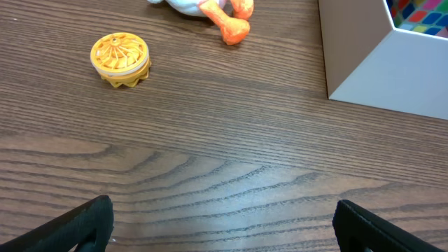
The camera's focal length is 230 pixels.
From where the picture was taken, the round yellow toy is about 7.9 inches away.
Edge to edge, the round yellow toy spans 2.0 inches.
